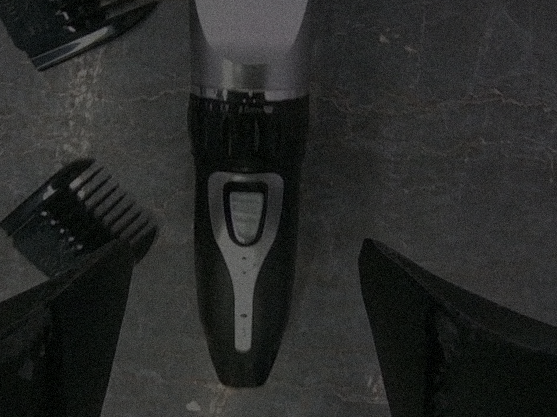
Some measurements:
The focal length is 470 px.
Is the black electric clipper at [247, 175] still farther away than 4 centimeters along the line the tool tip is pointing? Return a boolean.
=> false
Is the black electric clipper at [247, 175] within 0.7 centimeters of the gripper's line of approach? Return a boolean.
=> false
